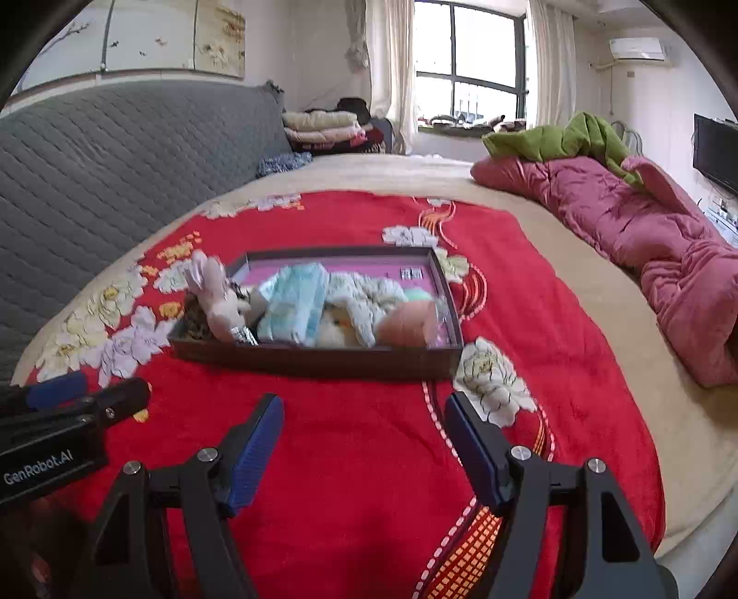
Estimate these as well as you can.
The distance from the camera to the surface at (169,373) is 245 mm.
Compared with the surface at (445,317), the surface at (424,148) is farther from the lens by 2116 mm.
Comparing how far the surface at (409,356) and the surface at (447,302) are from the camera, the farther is the surface at (447,302).
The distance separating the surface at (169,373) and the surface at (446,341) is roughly 293 mm.
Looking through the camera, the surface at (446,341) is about 274 mm away.
